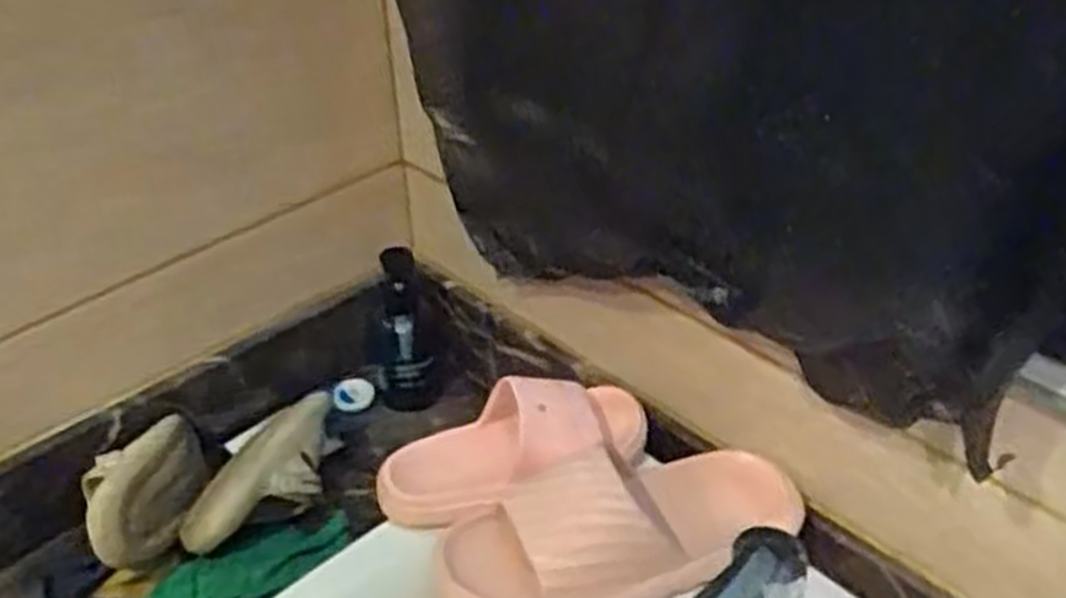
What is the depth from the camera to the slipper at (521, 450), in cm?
81.6
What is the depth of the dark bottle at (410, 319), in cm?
103.7
